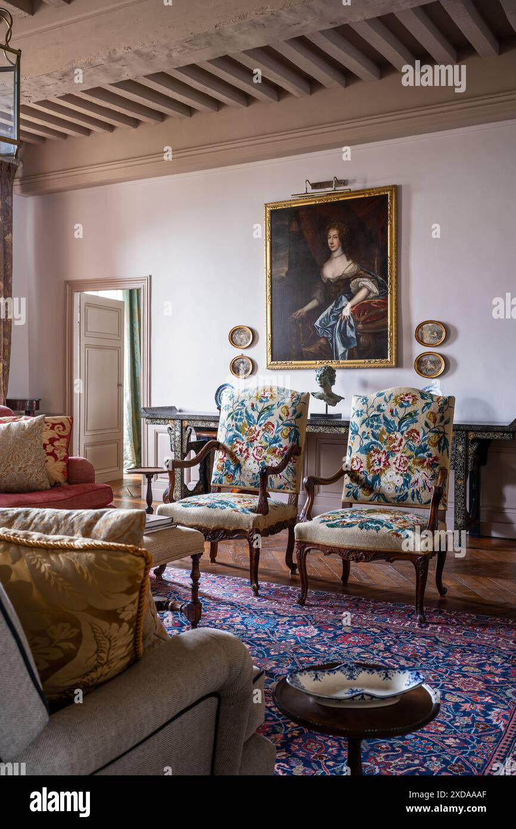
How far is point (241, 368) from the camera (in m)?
6.414
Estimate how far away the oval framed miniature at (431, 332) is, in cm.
555.5
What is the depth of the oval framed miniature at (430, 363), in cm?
557.4
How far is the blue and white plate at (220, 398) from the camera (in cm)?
628.9
